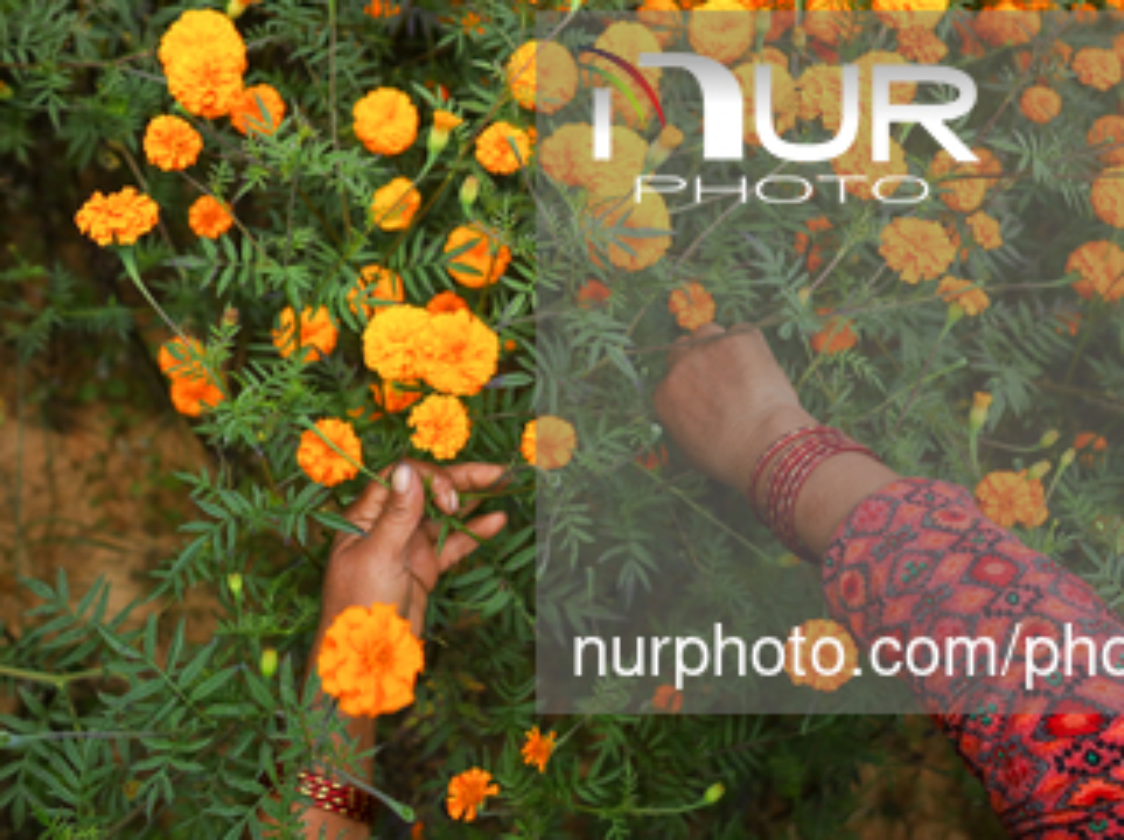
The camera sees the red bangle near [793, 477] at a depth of twenty-four inches.
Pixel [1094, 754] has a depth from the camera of nineteen inches.
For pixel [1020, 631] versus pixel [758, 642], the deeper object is pixel [758, 642].
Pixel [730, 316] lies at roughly twenty-seven inches from the camera.
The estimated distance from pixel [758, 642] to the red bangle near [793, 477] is five inches.
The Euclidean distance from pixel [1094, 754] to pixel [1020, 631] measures two inches.
